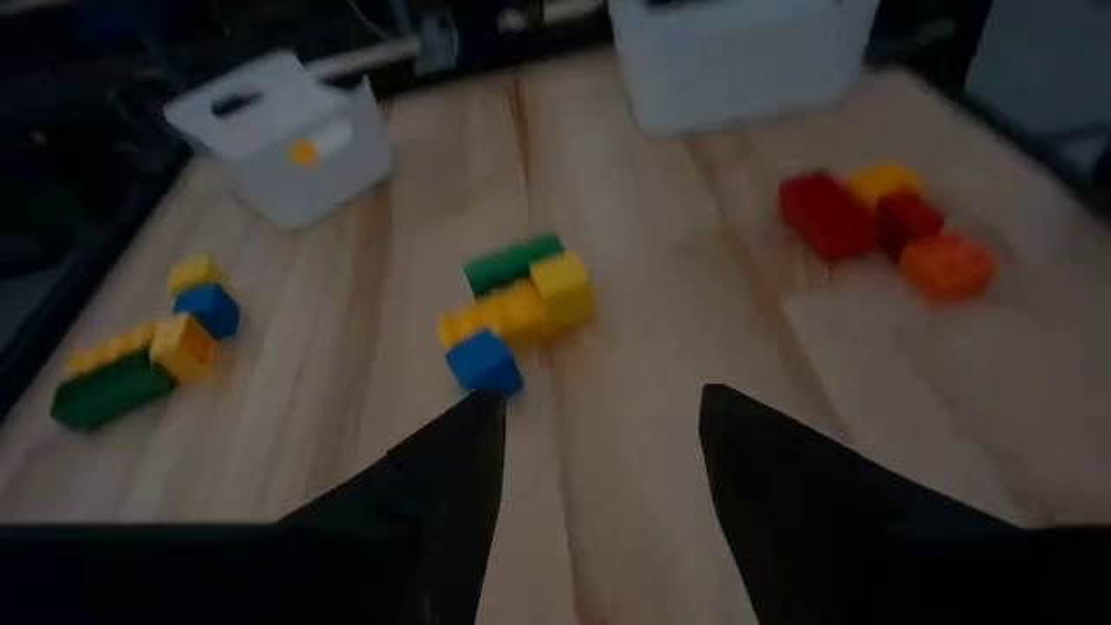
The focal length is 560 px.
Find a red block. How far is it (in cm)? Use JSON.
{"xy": [823, 210], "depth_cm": 33.8}
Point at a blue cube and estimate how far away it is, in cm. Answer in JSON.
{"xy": [479, 358], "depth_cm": 30.2}
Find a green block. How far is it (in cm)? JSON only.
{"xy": [495, 269], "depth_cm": 34.7}
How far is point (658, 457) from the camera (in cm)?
27.4
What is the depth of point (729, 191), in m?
0.406
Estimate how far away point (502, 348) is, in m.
0.304
